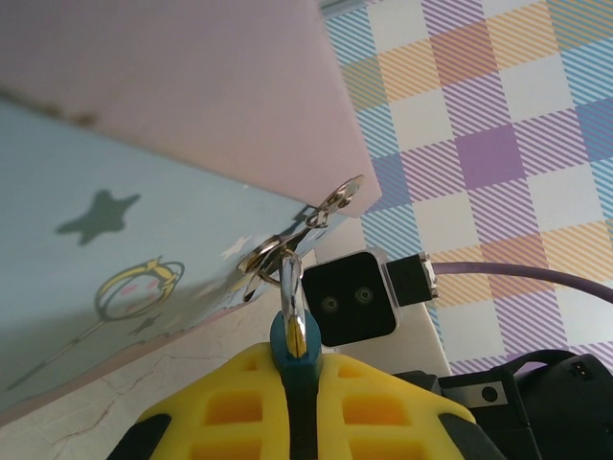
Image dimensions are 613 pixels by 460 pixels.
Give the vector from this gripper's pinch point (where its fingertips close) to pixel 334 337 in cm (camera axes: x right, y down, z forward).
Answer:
(1.6, 1.7, 9.2)

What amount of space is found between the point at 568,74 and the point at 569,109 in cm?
5.4

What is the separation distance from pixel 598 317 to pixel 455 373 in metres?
0.222

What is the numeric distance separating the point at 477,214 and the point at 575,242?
0.143m

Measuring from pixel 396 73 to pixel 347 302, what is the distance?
22.08 inches

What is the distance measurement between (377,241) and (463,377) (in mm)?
476

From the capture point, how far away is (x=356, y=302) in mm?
182

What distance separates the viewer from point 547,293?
56.7cm

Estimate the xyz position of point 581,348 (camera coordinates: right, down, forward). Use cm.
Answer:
(41.8, 17.4, 55.4)

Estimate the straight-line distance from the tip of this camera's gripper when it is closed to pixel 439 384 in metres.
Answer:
0.086

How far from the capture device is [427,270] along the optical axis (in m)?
0.180

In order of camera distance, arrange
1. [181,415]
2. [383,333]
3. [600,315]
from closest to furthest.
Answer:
[181,415] → [383,333] → [600,315]

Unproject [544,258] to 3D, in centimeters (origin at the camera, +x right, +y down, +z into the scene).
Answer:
(37.2, 4.1, 57.0)

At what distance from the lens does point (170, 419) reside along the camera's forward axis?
63 millimetres

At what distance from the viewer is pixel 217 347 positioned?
0.248m

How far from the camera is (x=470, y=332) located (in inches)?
23.43

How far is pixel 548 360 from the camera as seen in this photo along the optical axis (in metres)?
0.219

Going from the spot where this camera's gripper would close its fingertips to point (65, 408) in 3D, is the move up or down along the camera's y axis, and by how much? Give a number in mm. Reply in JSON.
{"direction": "down", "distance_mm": 30}

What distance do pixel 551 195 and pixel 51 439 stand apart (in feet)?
2.149

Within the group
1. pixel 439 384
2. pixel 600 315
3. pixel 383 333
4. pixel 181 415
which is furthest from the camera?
pixel 600 315

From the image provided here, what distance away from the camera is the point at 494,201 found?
0.590 metres

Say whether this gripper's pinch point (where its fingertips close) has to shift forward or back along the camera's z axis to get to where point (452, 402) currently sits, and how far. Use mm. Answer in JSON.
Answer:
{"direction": "back", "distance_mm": 25}

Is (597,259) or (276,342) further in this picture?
(597,259)

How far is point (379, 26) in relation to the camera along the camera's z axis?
0.644 meters

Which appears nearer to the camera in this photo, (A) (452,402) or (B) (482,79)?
(A) (452,402)

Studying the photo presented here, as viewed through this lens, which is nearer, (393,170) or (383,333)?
(383,333)

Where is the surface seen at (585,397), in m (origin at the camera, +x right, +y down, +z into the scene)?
(0.148, 0.086, 0.193)
